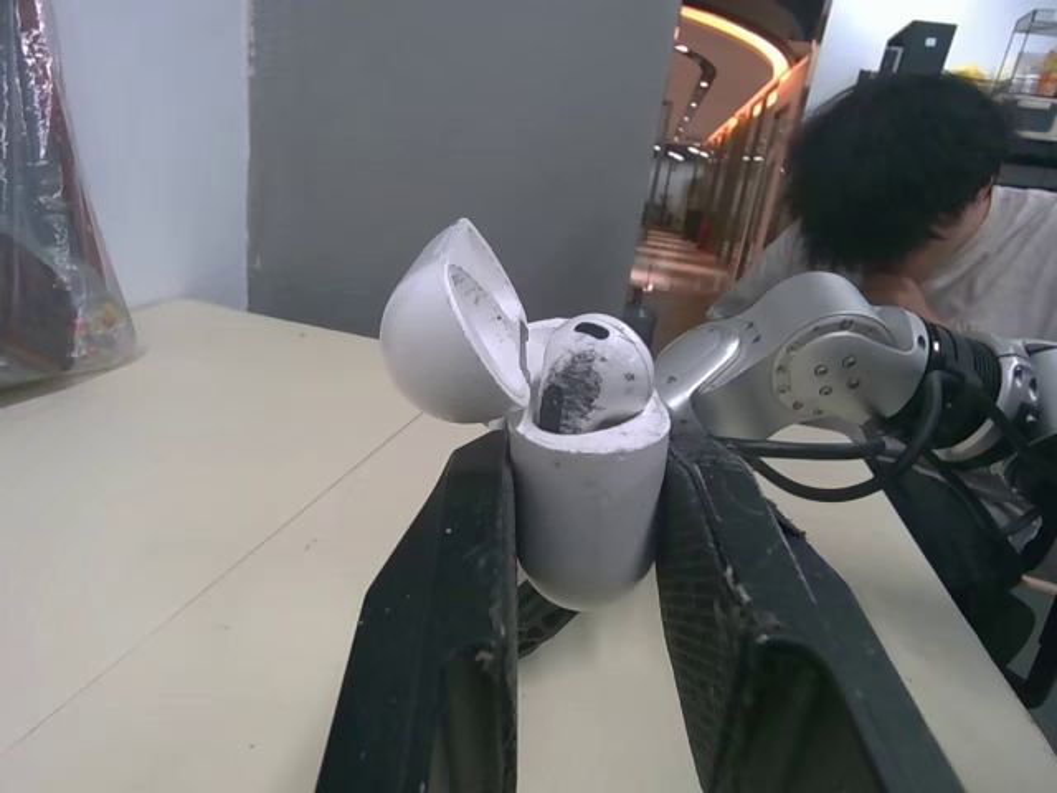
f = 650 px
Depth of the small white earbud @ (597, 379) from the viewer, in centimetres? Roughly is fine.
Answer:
Looks like 8 centimetres.
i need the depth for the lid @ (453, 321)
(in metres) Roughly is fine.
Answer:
It's roughly 0.07 metres from the lens.
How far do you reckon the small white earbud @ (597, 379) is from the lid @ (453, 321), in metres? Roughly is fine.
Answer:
About 0.02 metres.
